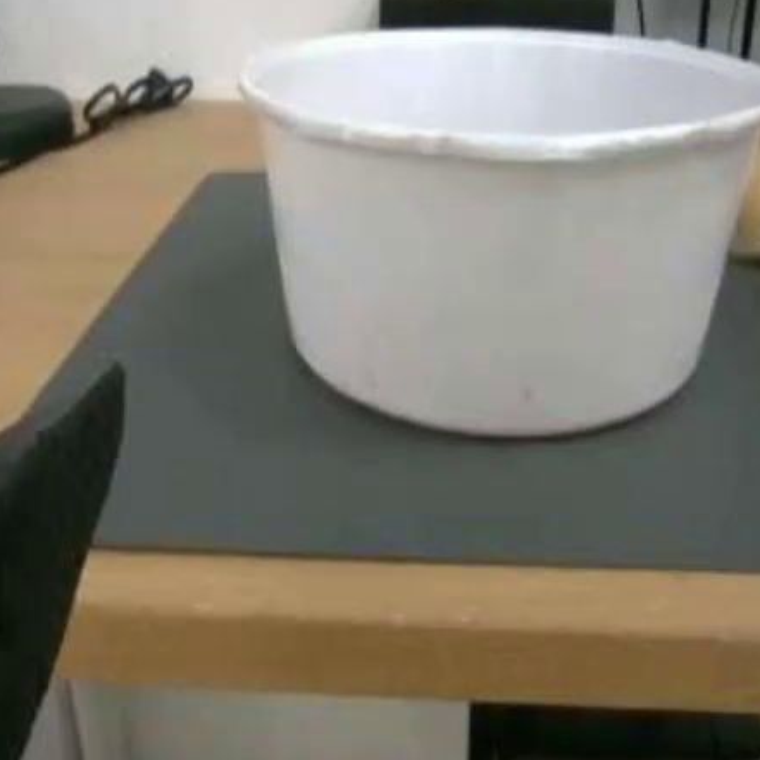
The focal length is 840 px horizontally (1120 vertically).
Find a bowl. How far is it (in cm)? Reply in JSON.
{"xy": [509, 230], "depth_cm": 28.0}
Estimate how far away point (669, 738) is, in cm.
127.5
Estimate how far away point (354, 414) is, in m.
0.346
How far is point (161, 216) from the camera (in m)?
0.554
